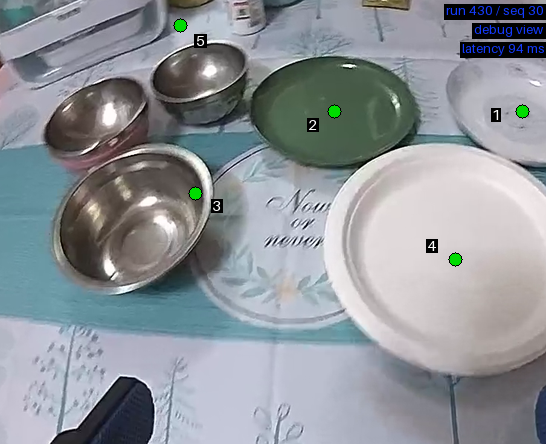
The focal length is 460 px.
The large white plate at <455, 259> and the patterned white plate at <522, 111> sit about 0.223m from each other.
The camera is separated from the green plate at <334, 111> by 0.477m.
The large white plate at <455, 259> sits 0.362m from the camera.
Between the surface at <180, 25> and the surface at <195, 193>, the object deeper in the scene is the surface at <180, 25>.
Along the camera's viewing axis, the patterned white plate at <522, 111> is 0.453m out.
